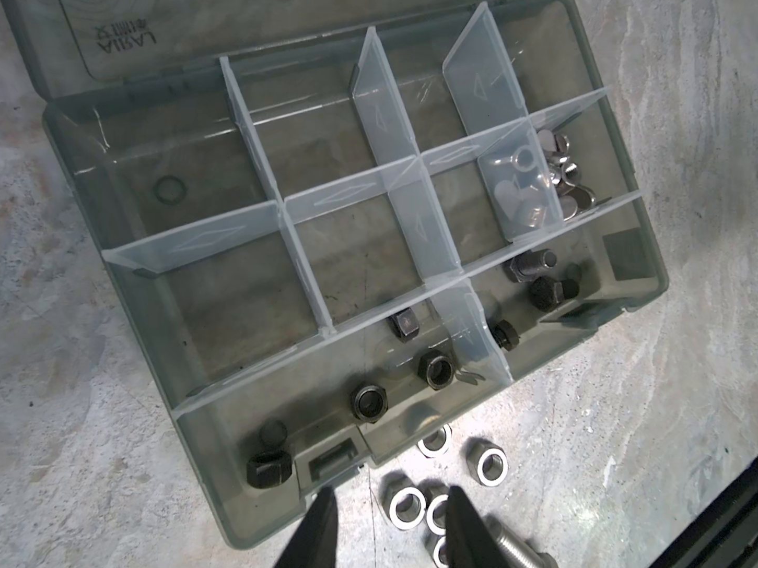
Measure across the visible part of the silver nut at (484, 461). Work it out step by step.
Real size ≈ 2.9 cm
Endpoints: (468, 452), (506, 474)
Size in the image = √((506 − 468)² + (474 − 452)²) = 44 px
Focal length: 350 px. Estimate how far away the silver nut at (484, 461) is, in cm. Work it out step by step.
Distance from the camera = focal length × real size ÷ size in the image = 350 × 2.9 ÷ 44 = 23.1 cm
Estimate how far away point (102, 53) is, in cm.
17.4
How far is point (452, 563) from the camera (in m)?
0.085
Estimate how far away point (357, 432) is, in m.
0.207
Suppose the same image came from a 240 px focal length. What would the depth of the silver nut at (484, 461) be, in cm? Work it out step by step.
Distance from the camera = focal length × real size ÷ size in the image = 240 × 2.9 ÷ 44 = 15.8 cm
